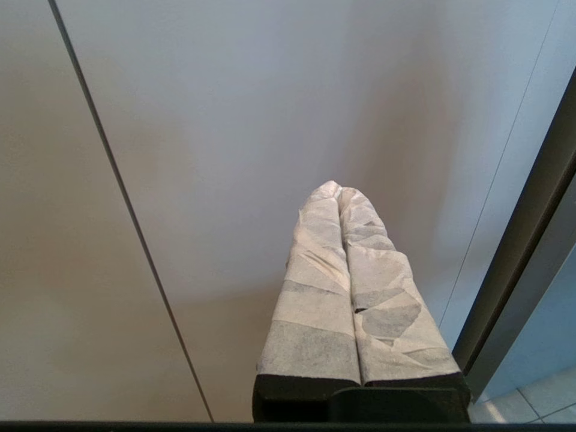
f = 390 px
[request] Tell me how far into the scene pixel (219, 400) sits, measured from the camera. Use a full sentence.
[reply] Pixel (219, 400) has a depth from the camera of 62.8 cm.
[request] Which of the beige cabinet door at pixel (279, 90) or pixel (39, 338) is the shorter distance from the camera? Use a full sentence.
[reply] When the beige cabinet door at pixel (279, 90) and pixel (39, 338) are compared by distance to the camera, the closer is the beige cabinet door at pixel (279, 90).
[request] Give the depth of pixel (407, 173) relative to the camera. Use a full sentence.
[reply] In camera coordinates, pixel (407, 173) has a depth of 45.5 cm.
